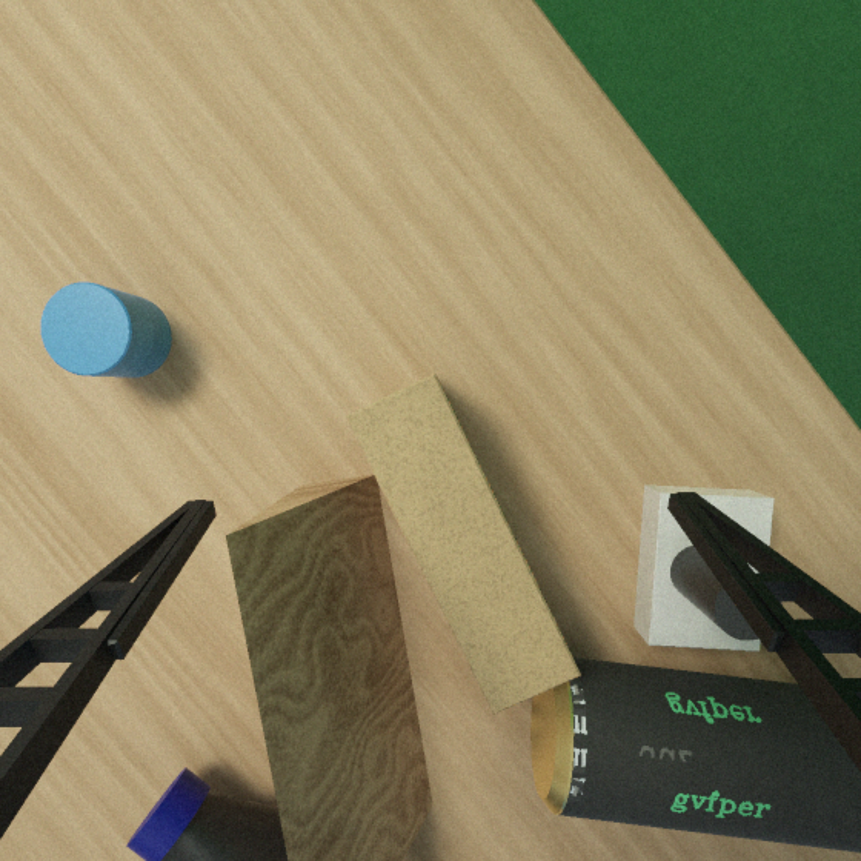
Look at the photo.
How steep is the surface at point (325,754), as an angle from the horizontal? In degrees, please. 67
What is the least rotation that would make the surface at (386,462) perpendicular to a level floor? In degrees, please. 90
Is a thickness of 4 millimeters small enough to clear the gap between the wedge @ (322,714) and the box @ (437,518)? Yes.
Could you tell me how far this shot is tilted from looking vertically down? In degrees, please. 5
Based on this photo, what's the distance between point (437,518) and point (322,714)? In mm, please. 75
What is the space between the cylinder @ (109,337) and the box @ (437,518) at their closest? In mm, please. 85
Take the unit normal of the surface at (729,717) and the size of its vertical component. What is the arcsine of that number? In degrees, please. 35
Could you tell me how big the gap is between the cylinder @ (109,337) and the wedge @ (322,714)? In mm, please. 76
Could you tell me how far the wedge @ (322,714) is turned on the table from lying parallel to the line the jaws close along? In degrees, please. 82
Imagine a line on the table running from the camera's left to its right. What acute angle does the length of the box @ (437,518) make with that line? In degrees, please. 64
